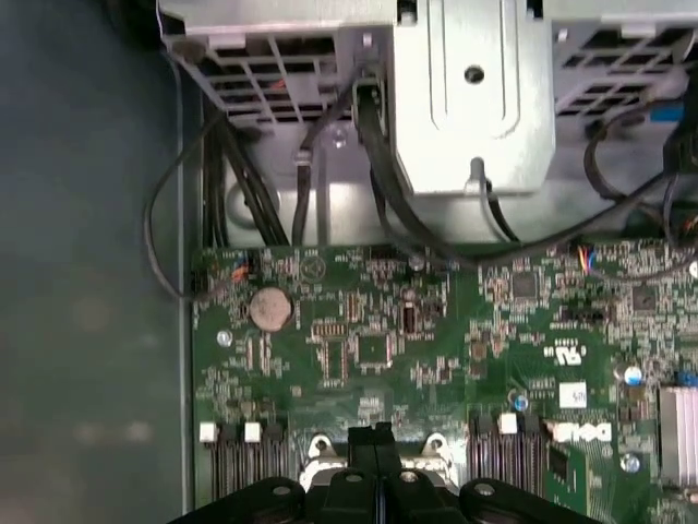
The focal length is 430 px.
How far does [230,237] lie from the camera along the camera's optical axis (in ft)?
0.75

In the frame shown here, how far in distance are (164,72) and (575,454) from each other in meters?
0.24

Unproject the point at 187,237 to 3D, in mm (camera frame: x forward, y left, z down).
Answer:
(211, 78, -14)

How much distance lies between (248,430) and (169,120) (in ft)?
0.47

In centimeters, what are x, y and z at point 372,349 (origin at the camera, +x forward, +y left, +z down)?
(21.0, -1.2, 4.0)

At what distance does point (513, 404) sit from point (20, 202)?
0.21 metres

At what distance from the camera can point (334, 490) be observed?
0.10 metres

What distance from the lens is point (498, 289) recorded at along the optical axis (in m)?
0.21

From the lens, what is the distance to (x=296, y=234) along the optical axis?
223 millimetres

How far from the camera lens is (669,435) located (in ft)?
0.65

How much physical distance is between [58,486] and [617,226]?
0.26m

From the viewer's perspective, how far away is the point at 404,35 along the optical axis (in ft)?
0.43

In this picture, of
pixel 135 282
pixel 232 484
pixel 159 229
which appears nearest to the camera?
pixel 135 282

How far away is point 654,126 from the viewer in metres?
0.22

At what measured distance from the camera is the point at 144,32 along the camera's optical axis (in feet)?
0.53

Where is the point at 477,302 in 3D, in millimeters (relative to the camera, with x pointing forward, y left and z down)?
(210, -63, 18)

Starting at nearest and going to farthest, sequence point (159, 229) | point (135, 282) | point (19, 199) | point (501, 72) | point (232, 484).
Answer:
point (19, 199), point (501, 72), point (135, 282), point (159, 229), point (232, 484)

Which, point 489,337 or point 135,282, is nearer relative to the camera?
point 135,282

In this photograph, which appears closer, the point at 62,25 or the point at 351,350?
the point at 62,25

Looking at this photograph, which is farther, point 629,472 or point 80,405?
point 629,472

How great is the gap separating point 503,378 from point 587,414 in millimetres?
44

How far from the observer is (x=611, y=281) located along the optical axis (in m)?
0.21

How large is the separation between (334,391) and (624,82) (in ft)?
0.61
